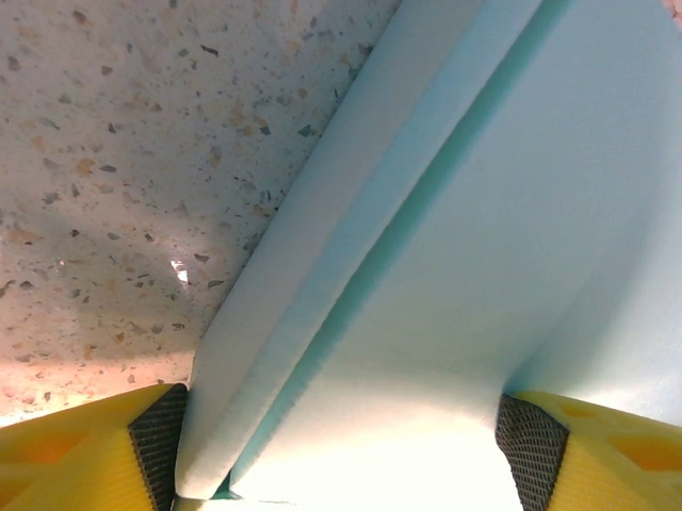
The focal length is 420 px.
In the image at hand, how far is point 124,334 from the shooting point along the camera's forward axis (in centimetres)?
9.9

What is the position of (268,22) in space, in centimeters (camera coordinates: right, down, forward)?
(-1.4, -4.4, 7.8)

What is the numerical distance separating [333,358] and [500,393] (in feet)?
0.16

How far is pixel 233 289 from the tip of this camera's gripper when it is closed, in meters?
0.04

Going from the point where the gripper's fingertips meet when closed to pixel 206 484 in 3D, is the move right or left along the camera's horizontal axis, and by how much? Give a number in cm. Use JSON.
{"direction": "left", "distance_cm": 2.6}

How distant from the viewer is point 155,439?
0.08m

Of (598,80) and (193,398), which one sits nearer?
(598,80)

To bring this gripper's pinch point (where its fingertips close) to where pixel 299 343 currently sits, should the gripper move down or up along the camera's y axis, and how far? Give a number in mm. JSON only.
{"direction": "up", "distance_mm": 20}

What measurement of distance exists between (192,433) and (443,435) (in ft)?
0.18

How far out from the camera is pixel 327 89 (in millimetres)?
87

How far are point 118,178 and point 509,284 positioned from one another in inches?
3.17

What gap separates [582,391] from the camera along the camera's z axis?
10.7 centimetres

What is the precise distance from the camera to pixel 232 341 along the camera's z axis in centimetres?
8.0

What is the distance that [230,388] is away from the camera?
72mm

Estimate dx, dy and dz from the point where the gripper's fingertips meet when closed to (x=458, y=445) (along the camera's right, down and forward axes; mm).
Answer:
(27, 12, 7)

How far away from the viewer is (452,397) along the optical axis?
89 millimetres

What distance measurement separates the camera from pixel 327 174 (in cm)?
7.4

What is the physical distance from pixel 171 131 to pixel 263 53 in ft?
0.08

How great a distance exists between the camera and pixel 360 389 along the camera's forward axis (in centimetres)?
7.8

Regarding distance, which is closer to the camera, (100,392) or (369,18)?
(369,18)

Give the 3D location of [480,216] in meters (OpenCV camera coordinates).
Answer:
(0.023, -0.006, 0.070)

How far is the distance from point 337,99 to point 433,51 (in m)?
0.03

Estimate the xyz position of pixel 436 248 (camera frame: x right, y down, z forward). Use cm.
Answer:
(1.6, -0.1, 6.9)

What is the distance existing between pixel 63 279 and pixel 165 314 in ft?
0.07
